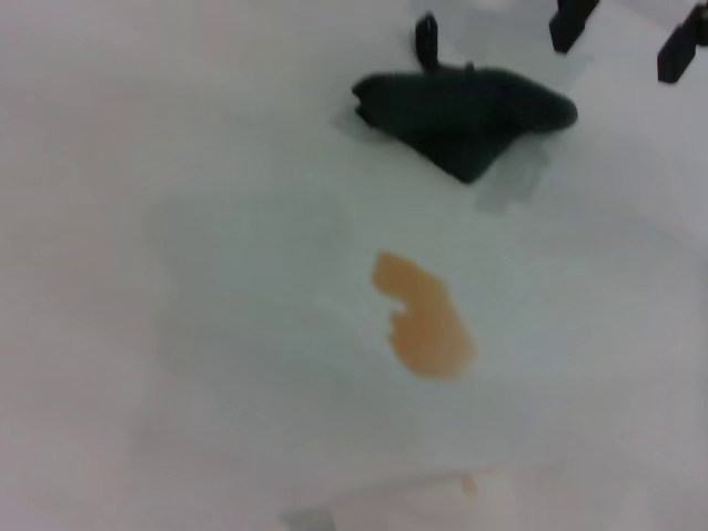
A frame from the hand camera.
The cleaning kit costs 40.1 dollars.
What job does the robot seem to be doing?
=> It seems to be about to wipe a stain off a white surface with a cloth.
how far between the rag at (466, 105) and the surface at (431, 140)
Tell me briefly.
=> Around 1.1 in.
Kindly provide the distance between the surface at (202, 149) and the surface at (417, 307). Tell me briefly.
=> ~6.0 in
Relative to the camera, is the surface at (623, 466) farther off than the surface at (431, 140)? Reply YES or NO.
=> NO
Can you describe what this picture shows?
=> A blurry view of a white surface with a crumpled dark cloth and an orange-brown patch on it, and two black gripper tips at the top right.
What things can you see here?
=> A dark cloth, an orange-brown patch, black gripper tips, a white surface
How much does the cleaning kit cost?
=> The cleaning kit costs 40.1 dollars.
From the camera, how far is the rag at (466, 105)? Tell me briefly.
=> Depth: 16.1 in.
